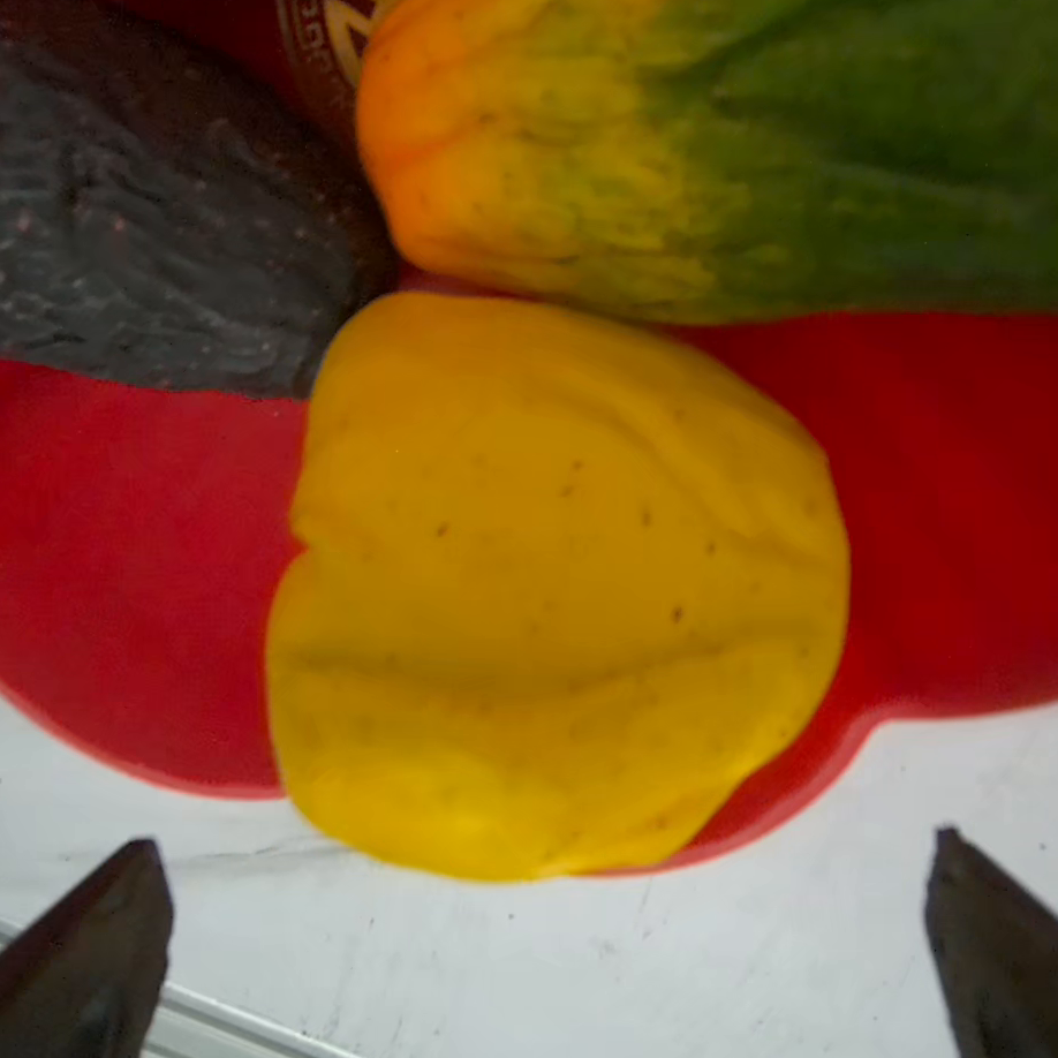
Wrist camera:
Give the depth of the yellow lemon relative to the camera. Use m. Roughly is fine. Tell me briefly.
The camera is 0.08 m from the yellow lemon.
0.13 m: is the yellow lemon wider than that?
No
